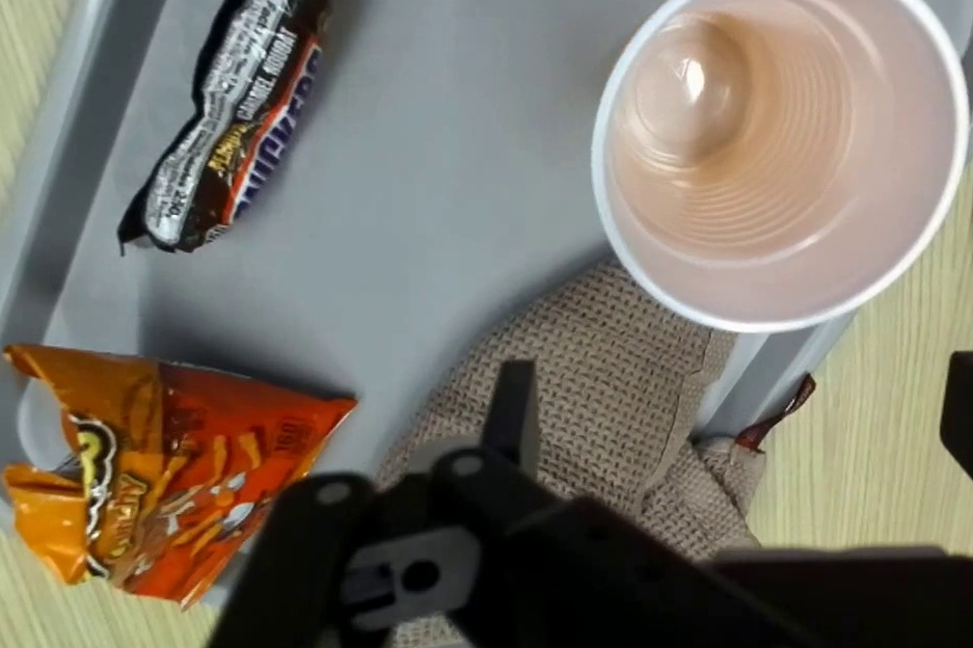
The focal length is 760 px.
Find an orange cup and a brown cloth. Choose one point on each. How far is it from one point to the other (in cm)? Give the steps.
Orange cup: pixel (779, 143), depth: about 27.0 cm
Brown cloth: pixel (613, 381), depth: about 30.4 cm
Difference across the image: about 10.6 cm
Depth difference = 30.4 - 27.0 = 3.4 cm
Total distance = sqrt(difference across the image^2 + depth difference^2) = sqrt(10.6^2 + 3.4^2) = 11.1 cm
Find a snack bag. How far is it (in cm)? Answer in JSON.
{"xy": [207, 476], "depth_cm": 27.6}
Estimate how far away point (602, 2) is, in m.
0.277
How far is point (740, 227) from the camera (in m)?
0.248
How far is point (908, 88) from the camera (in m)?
0.195
